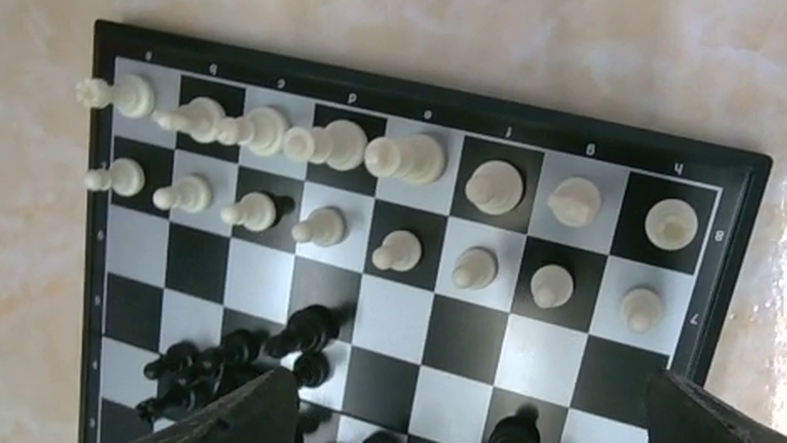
Prompt: If the robot clears objects from left to right in the image, which does it pick first, the white pawn located at (126, 179) or the small cream pawn located at (396, 254)? Answer in JSON.
Response: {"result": "the white pawn"}

Prompt: If the gripper moved a little to the right in this view, would it get closer to the white pawn located at (126, 179)? Answer in JSON.
Response: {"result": "no"}

Prompt: Reading the image from its top edge downward, does the white pawn located at (126, 179) come before the small cream pawn located at (396, 254)? Answer in JSON.
Response: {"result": "yes"}

